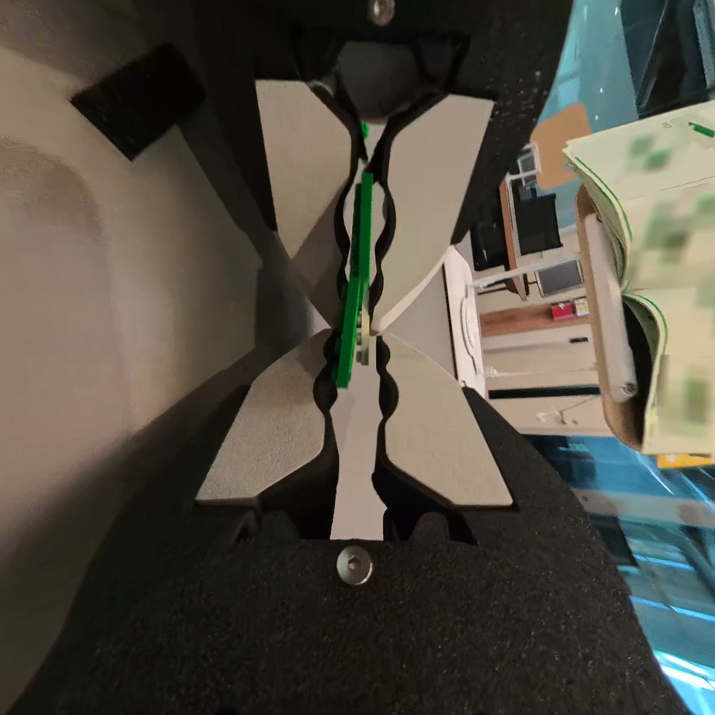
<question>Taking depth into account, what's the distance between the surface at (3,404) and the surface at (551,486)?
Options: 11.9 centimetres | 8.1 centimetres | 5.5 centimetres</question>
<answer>11.9 centimetres</answer>
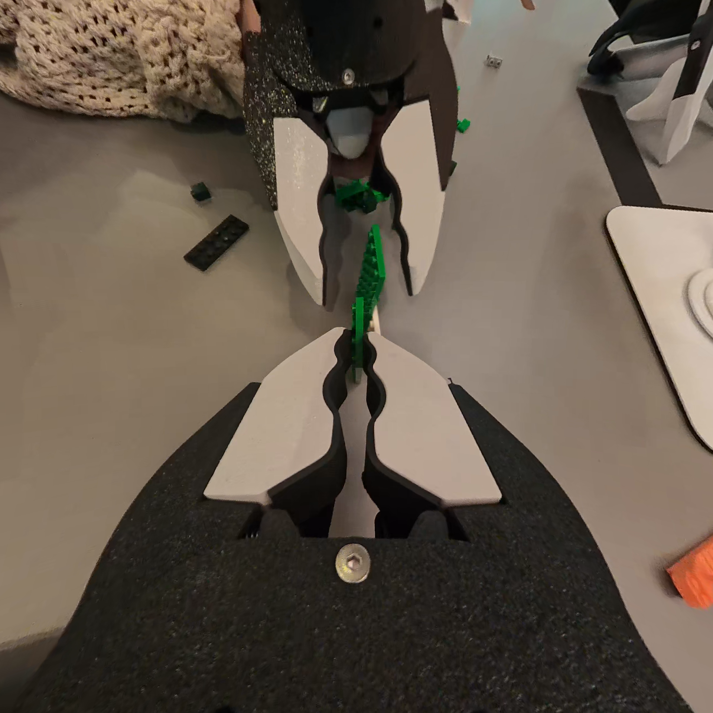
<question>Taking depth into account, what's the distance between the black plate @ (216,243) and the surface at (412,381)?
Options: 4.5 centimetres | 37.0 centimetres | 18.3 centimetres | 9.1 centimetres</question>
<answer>18.3 centimetres</answer>
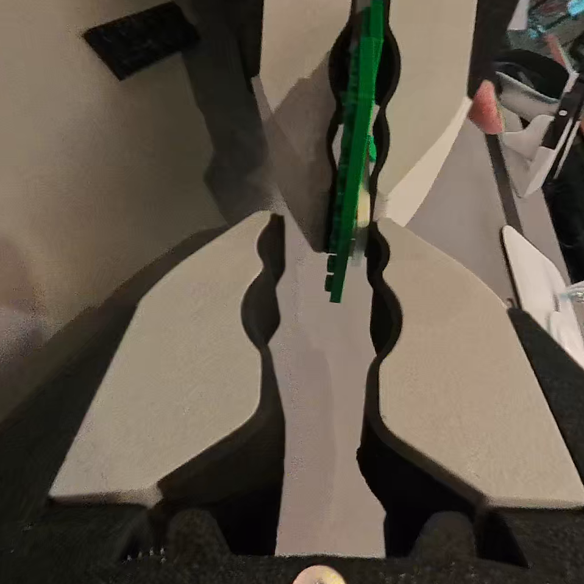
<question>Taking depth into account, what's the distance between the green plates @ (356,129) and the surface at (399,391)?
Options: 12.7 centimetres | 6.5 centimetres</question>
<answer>6.5 centimetres</answer>
